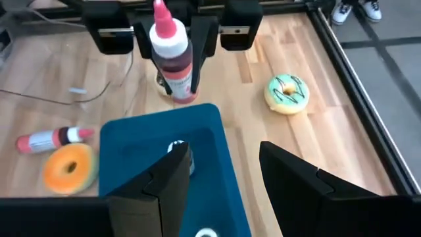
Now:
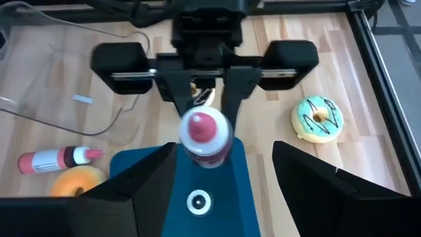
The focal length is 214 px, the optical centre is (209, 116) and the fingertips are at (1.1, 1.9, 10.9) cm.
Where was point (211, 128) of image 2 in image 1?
[171, 24]
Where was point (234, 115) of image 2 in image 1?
[197, 63]
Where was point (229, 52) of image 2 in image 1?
[193, 12]
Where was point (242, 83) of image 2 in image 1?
[203, 32]
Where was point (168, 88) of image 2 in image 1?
[145, 35]
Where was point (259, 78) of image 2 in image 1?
[218, 32]
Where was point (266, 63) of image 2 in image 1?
[225, 22]
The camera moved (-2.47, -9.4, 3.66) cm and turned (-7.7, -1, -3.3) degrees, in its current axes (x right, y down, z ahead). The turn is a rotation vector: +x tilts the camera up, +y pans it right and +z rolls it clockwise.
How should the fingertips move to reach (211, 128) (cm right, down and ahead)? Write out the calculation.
Same point in image 1: (171, 24)
Lens distortion: small
With the camera's turn undone = (171, 24) rotated by (7.7, 1, 3.3) degrees = (179, -14)
Parallax in y = -14 - 128 = -142 px
Pixels from centre = -14 - 116 = -130 px
Depth = (focal length * move down - pixels from centre * move ahead) / parallax = (214 * (-9.4) - (-130) * 3.66) / (-142) = (-2011.6 - (-475.8)) / (-142) = -1535.8 / (-142) = 10.8 cm
Right of the camera = (x - centre x) * depth / focal length = (211 - 209) * 10.8 / 214 = 0.1 cm
Down from the camera = (y - centre y) * depth / focal length = (128 - 116) * 10.8 / 214 = 0.6 cm
Offset = (right, down, depth) - fingertips = (0.1, 0.6, 10.8) - (1.1, 1.9, 10.9) = (-1.0, -1.3, -0.1) cm
Between the fingers? maybe
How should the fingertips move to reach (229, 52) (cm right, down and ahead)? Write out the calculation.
Same point in image 1: (193, 12)
Lens distortion: small
With the camera's turn undone = (193, 12) rotated by (7.7, 1, 3.3) degrees = (203, -27)
Parallax in y = -27 - 52 = -79 px
Pixels from centre = -27 - 116 = -143 px
Depth = (focal length * move down - pixels from centre * move ahead) / parallax = (214 * (-9.4) - (-143) * 3.66) / (-79) = (-2011.6 - (-523.38)) / (-79) = -1488.22 / (-79) = 18.8 cm
Right of the camera = (x - centre x) * depth / focal length = (229 - 209) * 18.8 / 214 = 1.8 cm
Down from the camera = (y - centre y) * depth / focal length = (52 - 116) * 18.8 / 214 = -5.6 cm
Offset = (right, down, depth) - fingertips = (1.8, -5.6, 18.8) - (1.1, 1.9, 10.9) = (0.7, -7.5, 7.9) cm
Between the fingers? no
